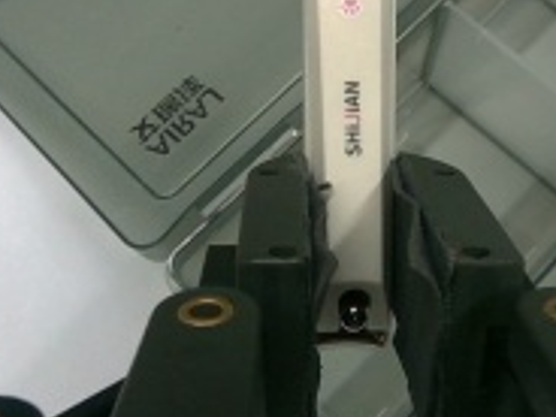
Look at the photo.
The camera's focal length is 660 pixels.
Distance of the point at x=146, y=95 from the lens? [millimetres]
Approximately 204 mm.
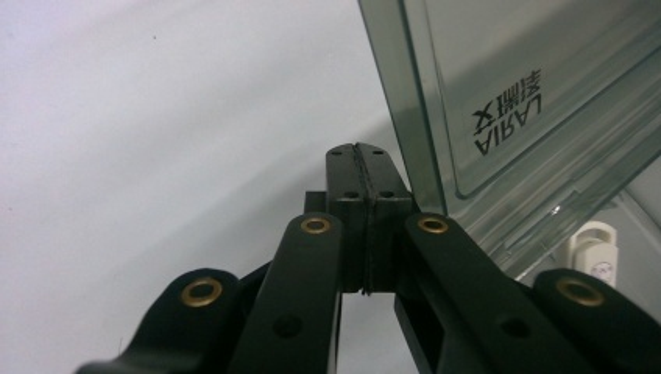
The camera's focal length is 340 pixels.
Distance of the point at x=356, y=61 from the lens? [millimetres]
Approximately 147 mm.
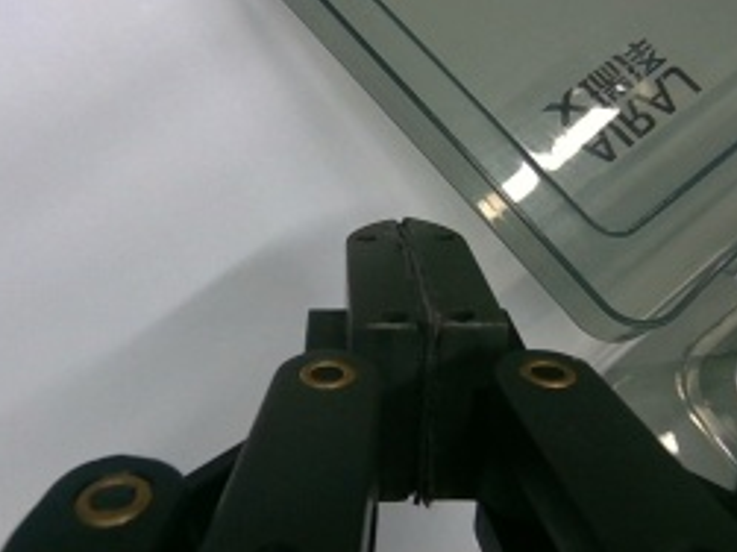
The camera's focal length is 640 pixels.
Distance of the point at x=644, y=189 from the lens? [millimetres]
Approximately 114 mm.
